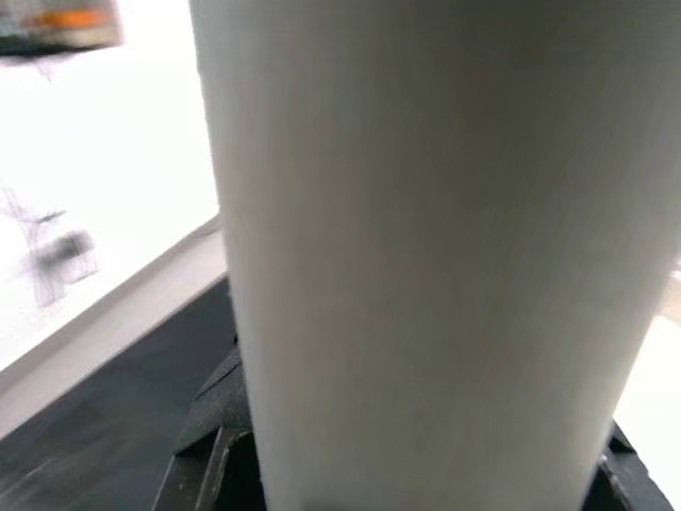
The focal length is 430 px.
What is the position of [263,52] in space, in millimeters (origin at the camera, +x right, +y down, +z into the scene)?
(-7, -19, 40)

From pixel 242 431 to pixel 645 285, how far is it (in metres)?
0.056

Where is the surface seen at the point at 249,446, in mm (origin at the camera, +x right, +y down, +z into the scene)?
(-14, 29, 63)

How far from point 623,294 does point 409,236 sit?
2.6 centimetres

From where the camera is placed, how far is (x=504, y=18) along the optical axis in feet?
0.118

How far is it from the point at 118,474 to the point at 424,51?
269mm

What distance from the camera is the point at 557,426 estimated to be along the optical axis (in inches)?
2.15

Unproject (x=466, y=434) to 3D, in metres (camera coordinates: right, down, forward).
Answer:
(0.015, 0.023, 0.053)

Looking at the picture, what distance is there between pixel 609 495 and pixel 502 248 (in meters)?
0.046

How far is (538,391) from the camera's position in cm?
5.1

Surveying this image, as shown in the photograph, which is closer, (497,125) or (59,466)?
(497,125)

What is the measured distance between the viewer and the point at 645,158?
0.042 metres

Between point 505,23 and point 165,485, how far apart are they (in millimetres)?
69

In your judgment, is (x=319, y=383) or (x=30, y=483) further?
(x=30, y=483)

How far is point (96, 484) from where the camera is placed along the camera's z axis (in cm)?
22.6

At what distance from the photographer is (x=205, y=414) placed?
0.221 ft

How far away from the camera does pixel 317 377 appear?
5.4 cm

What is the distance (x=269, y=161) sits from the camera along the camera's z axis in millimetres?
45

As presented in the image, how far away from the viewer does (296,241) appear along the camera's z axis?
4.7 cm

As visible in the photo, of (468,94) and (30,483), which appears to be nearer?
(468,94)
